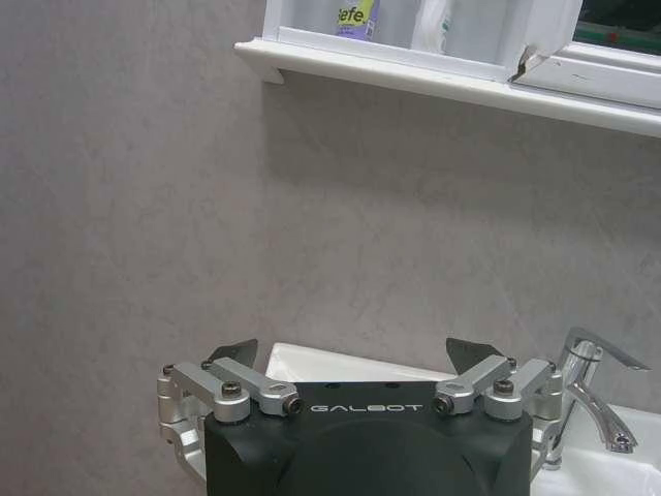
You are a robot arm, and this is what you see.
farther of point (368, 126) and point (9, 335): point (9, 335)
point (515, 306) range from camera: 58.4 centimeters
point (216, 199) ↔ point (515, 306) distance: 45.8 centimeters
